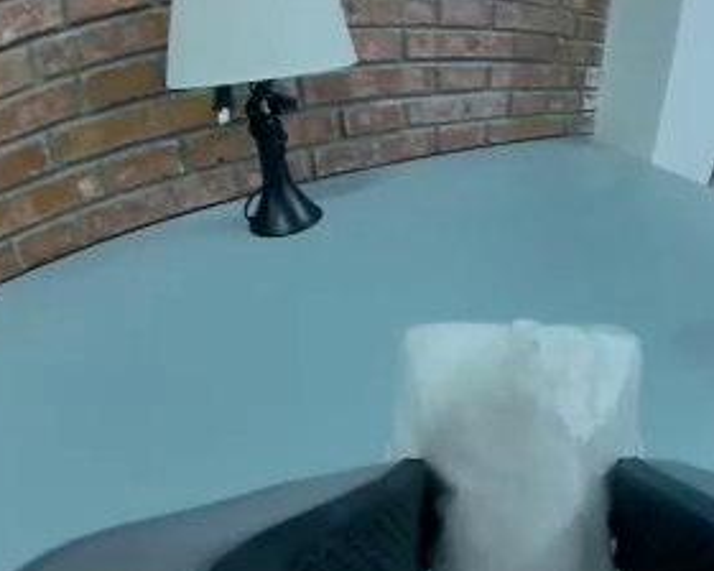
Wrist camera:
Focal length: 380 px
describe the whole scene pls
A wide-angle view looks across a mostly empty blue-grey surface toward a brick wall, which looks curved in the image. A lamp with a black base and a white shade stands near the wall. In the foreground, a blurry whitish item sits between two dark gripper jaws.

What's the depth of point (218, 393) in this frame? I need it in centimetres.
32.7cm.

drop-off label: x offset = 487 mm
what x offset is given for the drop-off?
The drop-off x offset is 487 mm.

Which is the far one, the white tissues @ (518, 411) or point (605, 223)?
Point (605, 223).

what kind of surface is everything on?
A plain, smooth blue-grey surface.

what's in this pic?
A gripper's dark jaws around a blurry white, plastic- or tissue-like item above a plain blue-grey surface, with a lamp by a brick wall behind.

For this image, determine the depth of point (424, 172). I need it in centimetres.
64.9cm.

